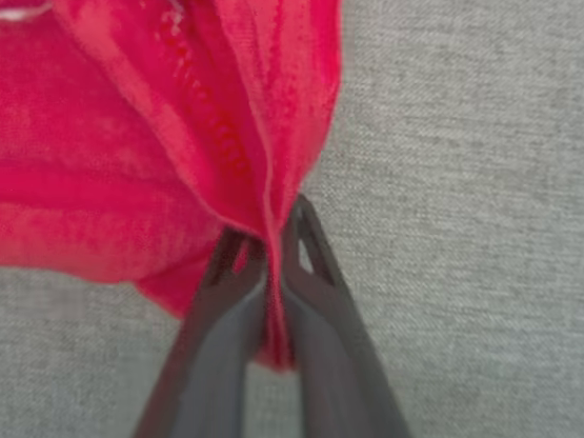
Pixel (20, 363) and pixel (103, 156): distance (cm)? 5.4cm.
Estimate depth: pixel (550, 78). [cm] 12.1cm.
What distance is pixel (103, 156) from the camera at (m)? 0.114m.
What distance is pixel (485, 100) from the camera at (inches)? 4.7in.
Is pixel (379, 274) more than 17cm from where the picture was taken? No.
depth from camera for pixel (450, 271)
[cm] 12.4cm.
